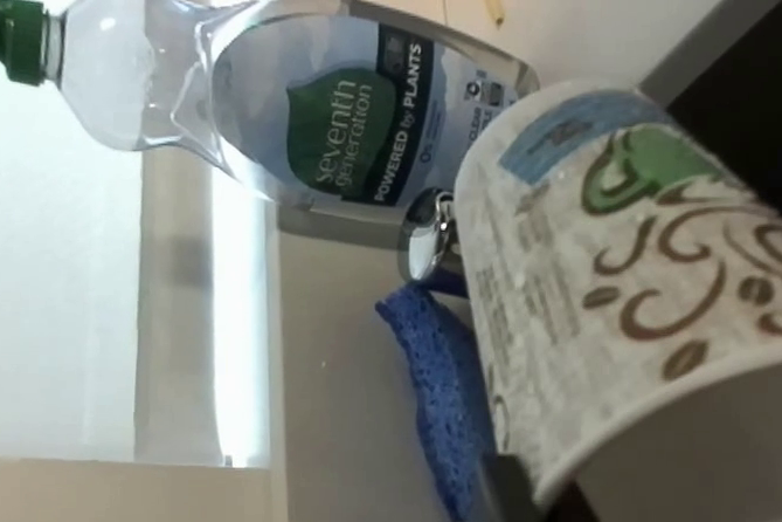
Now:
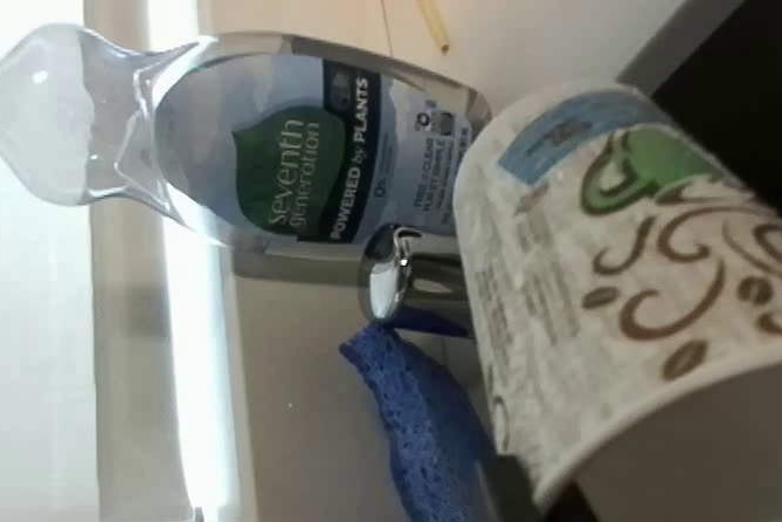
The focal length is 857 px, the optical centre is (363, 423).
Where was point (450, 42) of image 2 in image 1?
[505, 15]
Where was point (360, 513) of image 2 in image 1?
[386, 464]
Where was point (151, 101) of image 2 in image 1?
[210, 53]
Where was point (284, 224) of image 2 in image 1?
[330, 182]
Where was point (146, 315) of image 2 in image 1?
[191, 266]
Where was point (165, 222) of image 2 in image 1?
[215, 174]
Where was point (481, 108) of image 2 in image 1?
[530, 81]
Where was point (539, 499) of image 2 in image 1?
on the gripper
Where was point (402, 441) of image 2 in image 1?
[430, 399]
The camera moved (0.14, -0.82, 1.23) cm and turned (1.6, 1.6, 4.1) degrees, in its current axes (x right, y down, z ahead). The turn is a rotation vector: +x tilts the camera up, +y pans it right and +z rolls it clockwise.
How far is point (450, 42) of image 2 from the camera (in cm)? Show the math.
In image 1: (505, 15)
Lens distortion: small
Without the rotation = (505, 15) rotated by (-1.6, -1.6, -4.1) degrees = (451, 37)
Shift in y = 37 − 42 = -5 px, too small to triangulate
Estimated depth ≈ 41.2 cm
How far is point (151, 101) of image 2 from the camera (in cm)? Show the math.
In image 1: (210, 53)
Lens distortion: small
Without the rotation = (210, 53) rotated by (-1.6, -1.6, -4.1) degrees = (162, 92)
Shift in x = 162 − 151 = 11 px
Pixels from centre = 162 − 363 = -201 px
Depth = (focal length × move right − pixels from centre × move ahead) ÷ shift = (857 × 0.14 − (-201) × 1.23) ÷ 11 = (119.98 − (-247.23)) ÷ 11 = 367.21 ÷ 11 = 33.4 cm
